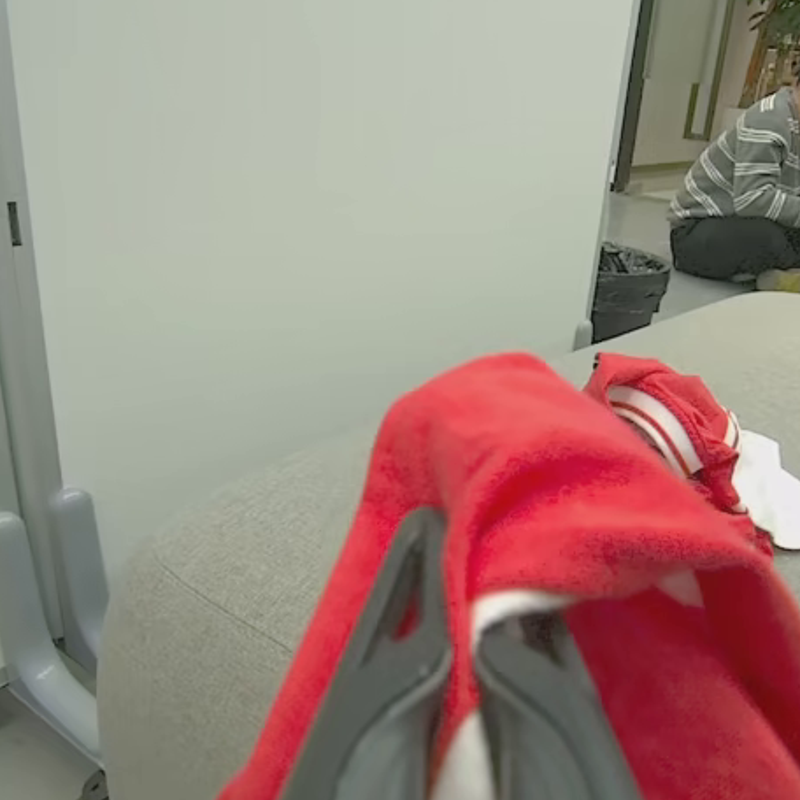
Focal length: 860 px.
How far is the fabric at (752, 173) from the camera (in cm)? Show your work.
Actual size ≈ 31.1 cm
Edge pixels: (751, 217), (754, 106)
Size in the image = √((754 − 751)² + (217 − 106)²) = 111 px
Distance from the camera = focal length × actual size ÷ size in the image = 860 × 31.1 ÷ 111 = 241.0 cm
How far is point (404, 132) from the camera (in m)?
0.979
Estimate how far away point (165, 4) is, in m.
0.712
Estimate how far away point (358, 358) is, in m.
1.044
